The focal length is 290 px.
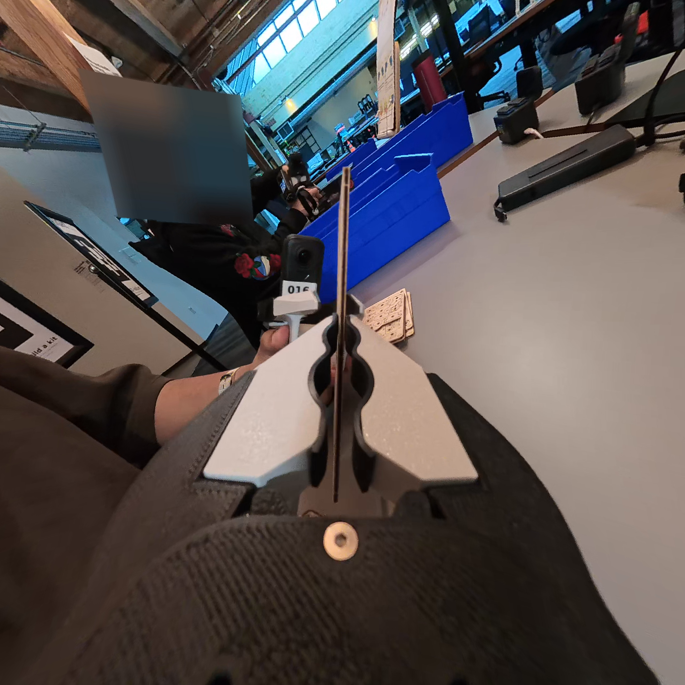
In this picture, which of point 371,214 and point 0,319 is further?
point 0,319

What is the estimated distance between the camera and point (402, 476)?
0.066 metres

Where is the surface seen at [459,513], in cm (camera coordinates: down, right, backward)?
(3.4, 2.3, -5.8)

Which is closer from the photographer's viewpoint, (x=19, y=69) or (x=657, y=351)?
(x=657, y=351)

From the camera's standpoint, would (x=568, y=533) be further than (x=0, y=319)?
No

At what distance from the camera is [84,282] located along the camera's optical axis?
3.336 meters

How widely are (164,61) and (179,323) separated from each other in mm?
4118

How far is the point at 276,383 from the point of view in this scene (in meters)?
0.090

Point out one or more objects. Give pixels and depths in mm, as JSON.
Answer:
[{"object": "grey table", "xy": [556, 333], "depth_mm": 219}, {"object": "black bar", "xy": [564, 173], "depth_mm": 334}]

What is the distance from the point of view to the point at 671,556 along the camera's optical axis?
0.118m

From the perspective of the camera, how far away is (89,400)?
15.18 inches

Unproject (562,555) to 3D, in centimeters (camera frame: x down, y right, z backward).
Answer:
(3.8, 4.0, -5.2)

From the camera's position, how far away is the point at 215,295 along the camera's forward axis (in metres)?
1.078

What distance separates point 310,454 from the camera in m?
0.069

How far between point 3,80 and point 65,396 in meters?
4.986

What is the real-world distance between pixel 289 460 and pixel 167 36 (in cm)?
608.9

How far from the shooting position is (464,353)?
258 mm

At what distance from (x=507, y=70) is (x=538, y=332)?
5814 mm
